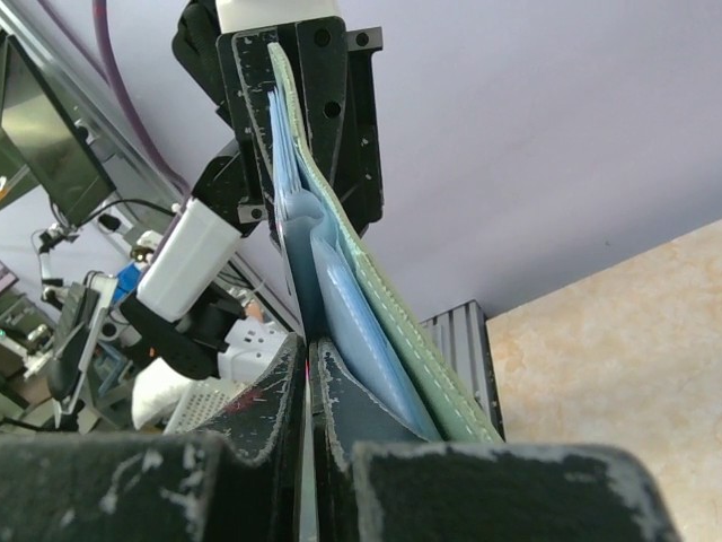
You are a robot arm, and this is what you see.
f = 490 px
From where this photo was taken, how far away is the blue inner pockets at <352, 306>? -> 111 mm
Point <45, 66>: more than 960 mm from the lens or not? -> no
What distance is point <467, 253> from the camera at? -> 778 mm
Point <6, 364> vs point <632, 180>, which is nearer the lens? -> point <632, 180>
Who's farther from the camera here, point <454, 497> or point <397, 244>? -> point <397, 244>
